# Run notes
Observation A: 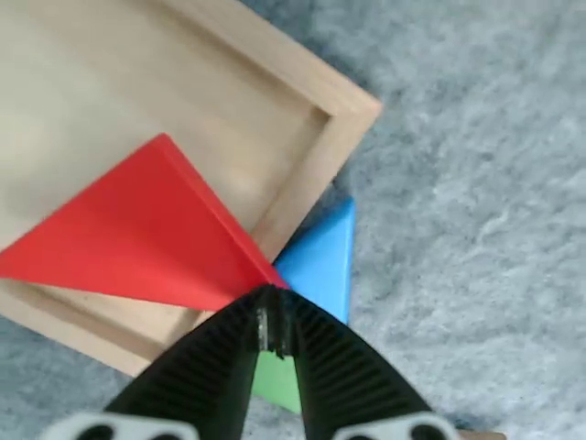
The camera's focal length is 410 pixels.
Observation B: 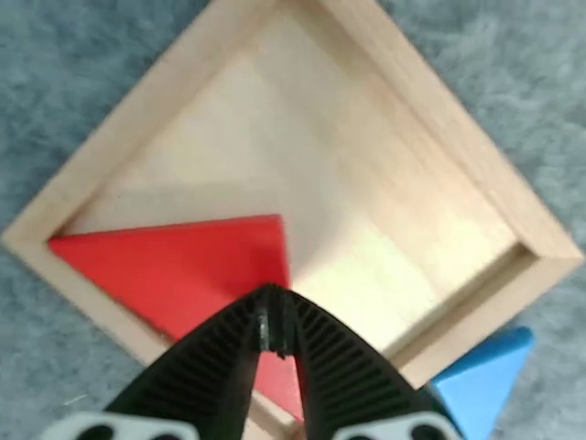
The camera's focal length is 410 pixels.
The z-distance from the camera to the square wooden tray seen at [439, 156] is 11.7 cm.
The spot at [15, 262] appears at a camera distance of 12.7 cm.
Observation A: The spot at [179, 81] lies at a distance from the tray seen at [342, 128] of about 4.6 cm.
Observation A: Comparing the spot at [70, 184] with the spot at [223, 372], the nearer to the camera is the spot at [223, 372].
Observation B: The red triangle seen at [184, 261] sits 12.1 cm from the camera.
